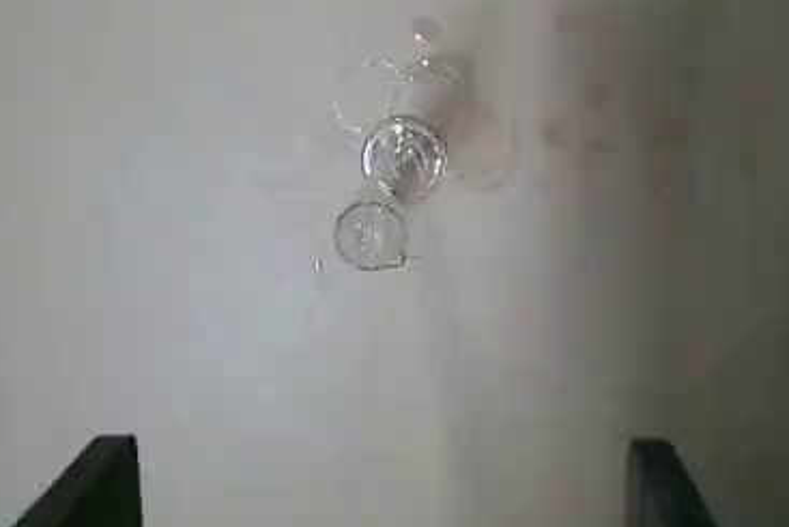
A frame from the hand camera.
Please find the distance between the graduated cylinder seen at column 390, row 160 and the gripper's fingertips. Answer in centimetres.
43.8
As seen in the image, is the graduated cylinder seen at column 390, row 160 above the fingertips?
yes
